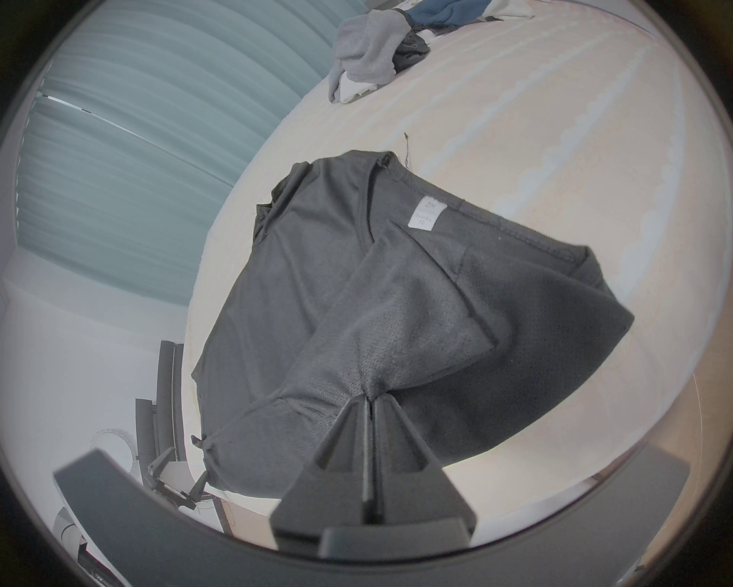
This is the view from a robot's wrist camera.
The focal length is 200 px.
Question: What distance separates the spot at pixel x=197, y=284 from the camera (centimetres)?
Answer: roughly 78.1 cm

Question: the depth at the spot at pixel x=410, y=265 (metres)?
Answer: roughly 0.111 m

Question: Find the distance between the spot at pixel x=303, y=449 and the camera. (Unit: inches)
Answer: roughly 5.2 in

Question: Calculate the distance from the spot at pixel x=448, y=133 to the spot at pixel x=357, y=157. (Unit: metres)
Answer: roughly 0.093 m

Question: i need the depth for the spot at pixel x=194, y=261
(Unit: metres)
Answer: roughly 1.542 m

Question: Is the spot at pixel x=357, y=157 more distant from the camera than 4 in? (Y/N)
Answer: Y

